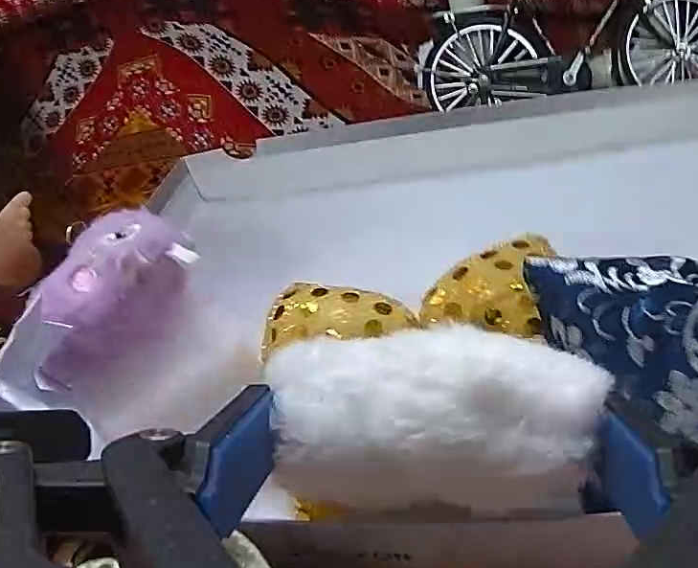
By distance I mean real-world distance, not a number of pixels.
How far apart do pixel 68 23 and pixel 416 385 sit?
39.6cm

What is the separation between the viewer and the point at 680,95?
0.308 metres

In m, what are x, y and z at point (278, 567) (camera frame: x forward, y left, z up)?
(0.212, 0.024, -0.089)

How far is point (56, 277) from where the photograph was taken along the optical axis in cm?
22.8

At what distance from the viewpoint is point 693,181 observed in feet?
0.974

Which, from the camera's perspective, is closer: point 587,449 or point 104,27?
point 587,449

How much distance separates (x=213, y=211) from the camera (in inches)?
15.38

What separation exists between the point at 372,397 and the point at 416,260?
18.4cm

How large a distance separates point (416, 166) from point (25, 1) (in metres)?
0.272

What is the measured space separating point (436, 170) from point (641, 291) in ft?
0.584

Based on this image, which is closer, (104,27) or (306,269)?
(306,269)

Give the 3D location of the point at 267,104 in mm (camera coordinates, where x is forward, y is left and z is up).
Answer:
(435, 52, 111)

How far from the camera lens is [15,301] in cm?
37.6

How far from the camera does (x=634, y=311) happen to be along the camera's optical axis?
19.1cm

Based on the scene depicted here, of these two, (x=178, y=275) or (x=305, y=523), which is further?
(x=178, y=275)

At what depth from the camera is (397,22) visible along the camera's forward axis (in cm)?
41.8

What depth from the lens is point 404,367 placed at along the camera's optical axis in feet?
0.446

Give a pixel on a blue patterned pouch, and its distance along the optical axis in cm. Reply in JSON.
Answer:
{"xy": [690, 338], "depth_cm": 18.7}

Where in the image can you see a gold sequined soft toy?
(336, 314)
